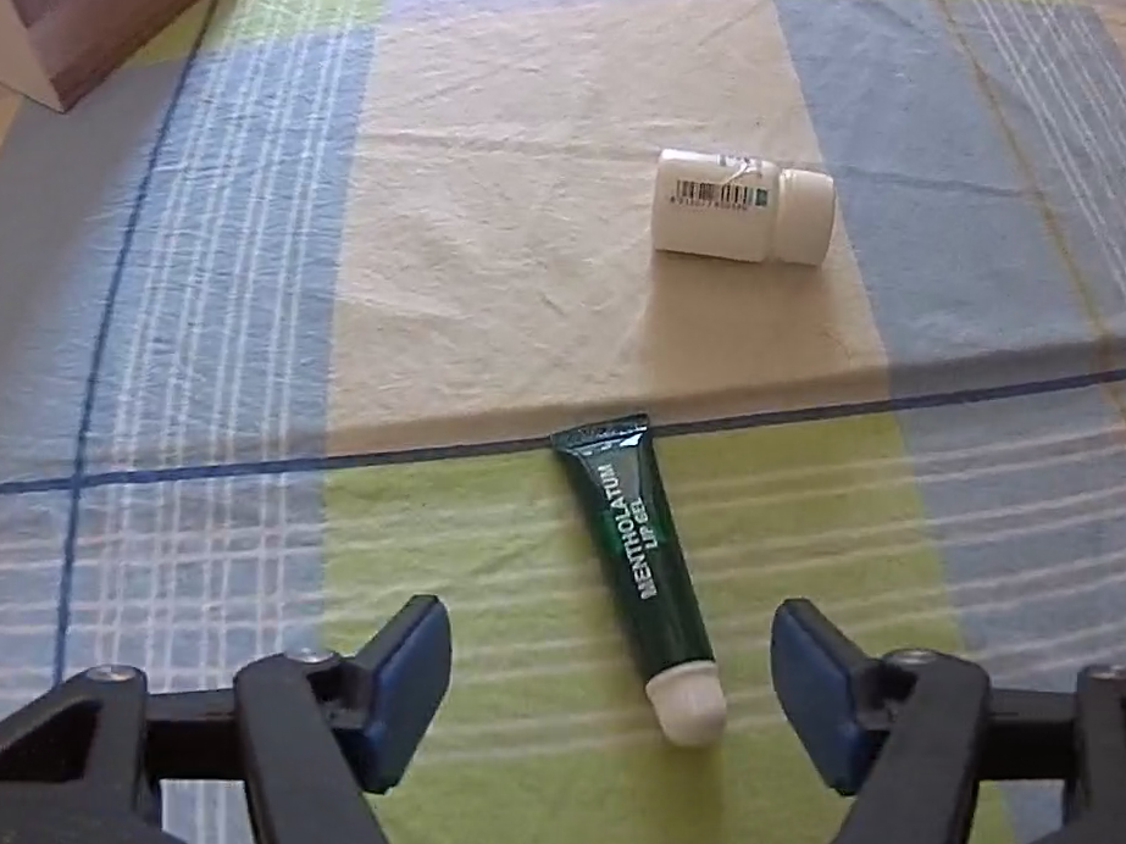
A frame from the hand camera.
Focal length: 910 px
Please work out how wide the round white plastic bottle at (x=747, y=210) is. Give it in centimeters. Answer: 2.6 cm
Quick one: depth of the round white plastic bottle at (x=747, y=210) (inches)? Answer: 8.8 in
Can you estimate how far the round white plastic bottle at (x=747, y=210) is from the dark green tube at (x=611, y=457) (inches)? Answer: 2.8 in
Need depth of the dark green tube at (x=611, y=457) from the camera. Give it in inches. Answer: 8.3 in
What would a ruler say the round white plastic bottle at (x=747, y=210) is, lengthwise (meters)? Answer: 0.047 m
